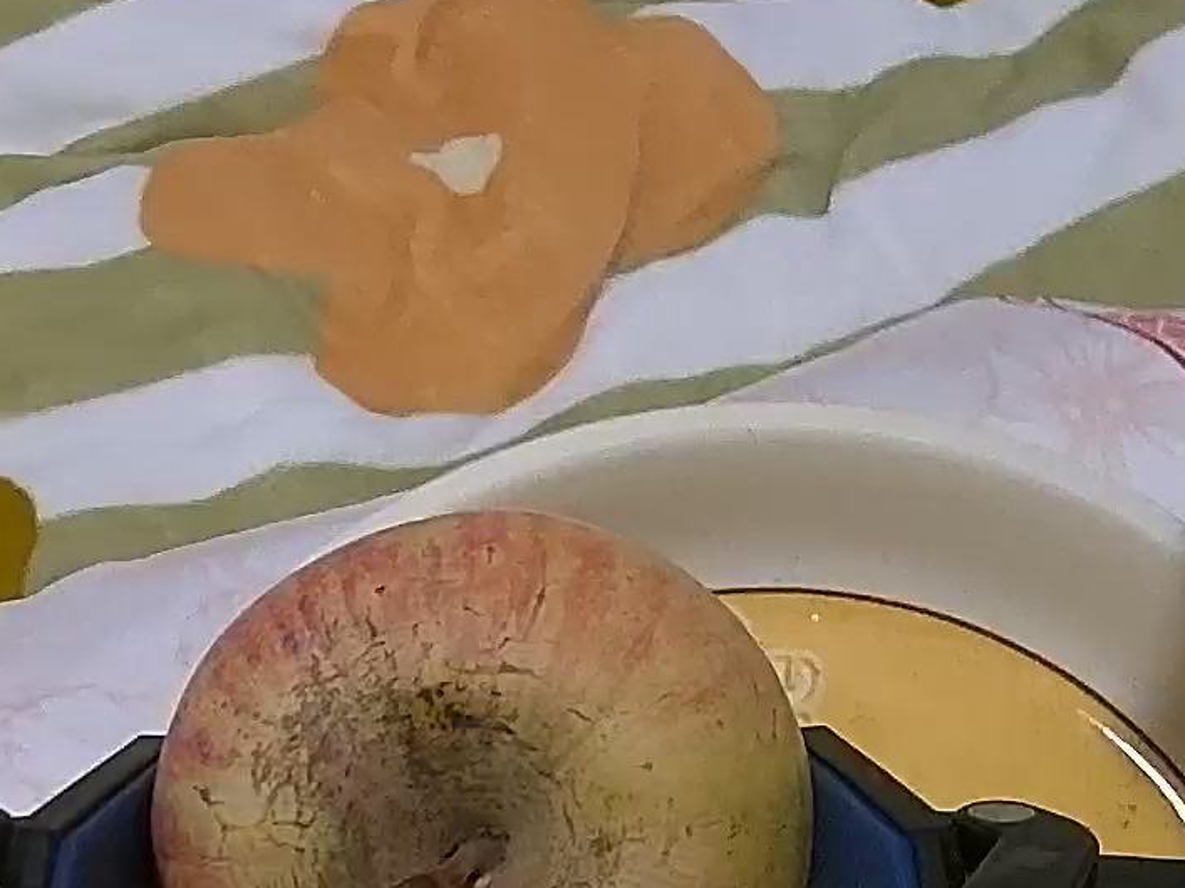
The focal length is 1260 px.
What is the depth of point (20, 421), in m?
0.479
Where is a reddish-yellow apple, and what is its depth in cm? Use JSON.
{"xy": [483, 808], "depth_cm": 11.7}
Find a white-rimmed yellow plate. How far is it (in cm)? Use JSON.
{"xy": [1009, 530], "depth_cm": 18.6}
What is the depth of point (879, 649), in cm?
19.5
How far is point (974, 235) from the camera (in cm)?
49.1
